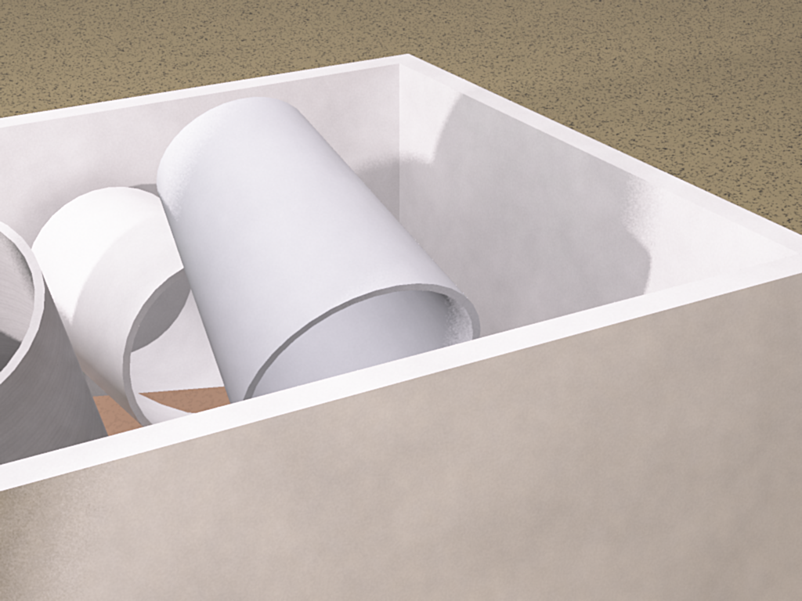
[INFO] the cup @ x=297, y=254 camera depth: 493 mm
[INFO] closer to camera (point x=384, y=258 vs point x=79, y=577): point x=79, y=577
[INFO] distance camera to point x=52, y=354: 473 mm
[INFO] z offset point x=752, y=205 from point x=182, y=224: 643 mm
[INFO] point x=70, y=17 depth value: 1701 mm
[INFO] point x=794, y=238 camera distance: 542 mm
